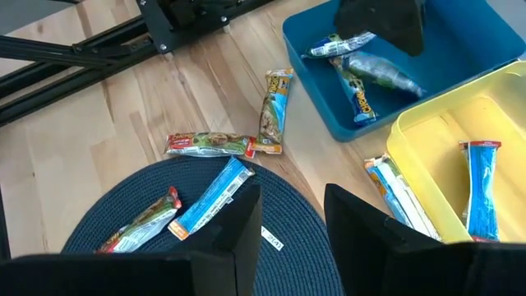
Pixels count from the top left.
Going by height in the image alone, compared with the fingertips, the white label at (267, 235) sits lower.
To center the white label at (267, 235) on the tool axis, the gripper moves 1.1 cm to the left and 16.3 cm down.
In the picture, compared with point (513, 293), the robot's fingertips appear higher.
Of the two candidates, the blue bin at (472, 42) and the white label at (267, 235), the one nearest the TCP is the white label.
